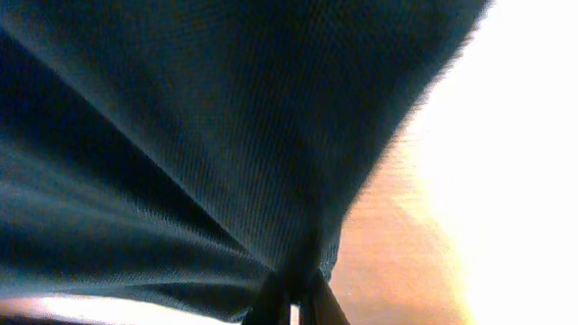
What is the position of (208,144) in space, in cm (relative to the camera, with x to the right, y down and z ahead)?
(-2.5, -0.5, 9.8)

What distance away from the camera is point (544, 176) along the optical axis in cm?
8.2

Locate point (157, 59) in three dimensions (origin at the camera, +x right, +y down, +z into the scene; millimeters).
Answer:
(-34, -26, 82)

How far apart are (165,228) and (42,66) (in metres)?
0.070

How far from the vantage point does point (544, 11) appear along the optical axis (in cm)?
5.8

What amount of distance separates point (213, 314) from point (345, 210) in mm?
132

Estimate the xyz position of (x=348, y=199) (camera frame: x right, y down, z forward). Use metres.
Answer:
(0.019, 0.012, 0.102)

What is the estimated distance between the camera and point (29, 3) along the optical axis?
0.078 m

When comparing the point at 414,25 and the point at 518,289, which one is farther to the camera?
the point at 518,289

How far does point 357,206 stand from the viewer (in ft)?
0.341

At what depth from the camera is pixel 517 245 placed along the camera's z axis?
10.2 cm

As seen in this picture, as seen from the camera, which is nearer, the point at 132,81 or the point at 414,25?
the point at 414,25

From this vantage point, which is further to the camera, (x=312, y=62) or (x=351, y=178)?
(x=351, y=178)

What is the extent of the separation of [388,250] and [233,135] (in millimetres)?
71

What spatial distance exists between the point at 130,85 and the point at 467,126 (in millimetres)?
90

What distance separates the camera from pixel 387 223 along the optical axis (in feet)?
0.350

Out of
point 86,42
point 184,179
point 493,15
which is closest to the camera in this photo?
point 493,15

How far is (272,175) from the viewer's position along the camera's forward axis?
9.8 centimetres

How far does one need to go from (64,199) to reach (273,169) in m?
0.097

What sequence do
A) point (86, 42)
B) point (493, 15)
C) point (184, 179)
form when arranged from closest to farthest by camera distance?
point (493, 15) < point (86, 42) < point (184, 179)

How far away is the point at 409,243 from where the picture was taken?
11.2 centimetres

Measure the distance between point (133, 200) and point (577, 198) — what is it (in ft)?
0.465

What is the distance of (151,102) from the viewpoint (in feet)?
0.305
